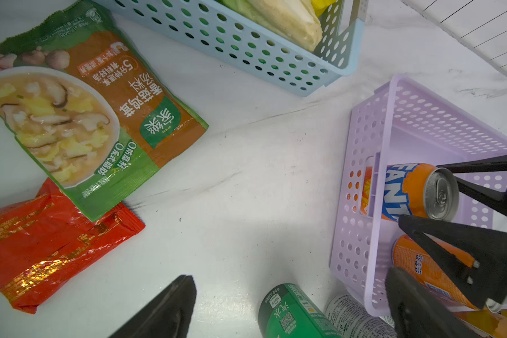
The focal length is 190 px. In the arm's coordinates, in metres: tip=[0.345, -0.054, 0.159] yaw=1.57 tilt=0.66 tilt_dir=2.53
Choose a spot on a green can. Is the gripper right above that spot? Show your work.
Green can: at (291, 319)
Spot straight below the gripper: (230, 225)
Offset right in the image ≈ 0.048 m
Offset up in the image ≈ -0.078 m
Image right, in the arm's axes = (cos(yaw), sin(yaw)) = (cos(1.57), sin(1.57)) = (0.001, 1.000)
Image up, in the arm's axes = (-sin(yaw), cos(yaw)) = (-1.000, 0.001)
Move = offset right × image right + offset up × image up = 0.048 × (0.001, 1.000) + (-0.078) × (-1.000, 0.001) = (0.078, 0.048) m
New position = tip + move = (0.345, -0.054) + (0.078, 0.048) = (0.423, -0.006) m
Length of the move = √(0.078² + 0.048²) = 0.092 m
Lined up (within 0.02 m)? 0.092 ≥ 0.02, so no
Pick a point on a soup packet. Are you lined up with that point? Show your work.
Soup packet: at (87, 109)
Spot straight below the gripper: (230, 225)
Offset right in the image ≈ -0.125 m
Offset up in the image ≈ 0.106 m
Image right, in the arm's axes = (cos(yaw), sin(yaw)) = (cos(1.57), sin(1.57)) = (0.001, 1.000)
Image up, in the arm's axes = (-sin(yaw), cos(yaw)) = (-1.000, 0.001)
Move = offset right × image right + offset up × image up = -0.125 × (0.001, 1.000) + 0.106 × (-1.000, 0.001) = (-0.106, -0.125) m
New position = tip + move = (0.345, -0.054) + (-0.106, -0.125) = (0.239, -0.179) m
Length of the move = √((-0.106)² + (-0.125)²) = 0.164 m
Lined up (within 0.02 m)? 0.164 ≥ 0.02, so no
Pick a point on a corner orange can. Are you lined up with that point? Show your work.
Corner orange can: at (421, 187)
Spot straight below the gripper: (230, 225)
Offset right in the image ≈ 0.162 m
Offset up in the image ≈ 0.041 m
Image right, in the arm's axes = (cos(yaw), sin(yaw)) = (cos(1.57), sin(1.57)) = (0.001, 1.000)
Image up, in the arm's axes = (-sin(yaw), cos(yaw)) = (-1.000, 0.001)
Move = offset right × image right + offset up × image up = 0.162 × (0.001, 1.000) + 0.041 × (-1.000, 0.001) = (-0.041, 0.162) m
New position = tip + move = (0.345, -0.054) + (-0.041, 0.162) = (0.304, 0.108) m
Length of the move = √((-0.041)² + 0.162²) = 0.167 m
Lined up (within 0.02 m)? 0.167 ≥ 0.02, so no
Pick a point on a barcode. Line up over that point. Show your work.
Barcode: at (442, 291)
Spot straight below the gripper: (230, 225)
Offset right in the image ≈ 0.248 m
Offset up in the image ≈ -0.083 m
Image right, in the arm's axes = (cos(yaw), sin(yaw)) = (cos(1.57), sin(1.57)) = (0.001, 1.000)
Image up, in the arm's axes = (-sin(yaw), cos(yaw)) = (-1.000, 0.001)
Move = offset right × image right + offset up × image up = 0.248 × (0.001, 1.000) + (-0.083) × (-1.000, 0.001) = (0.083, 0.248) m
New position = tip + move = (0.345, -0.054) + (0.083, 0.248) = (0.428, 0.194) m
Length of the move = √(0.083² + 0.248²) = 0.262 m
Lined up before the move (within 0.02 m)? 0.262 ≥ 0.02, so no
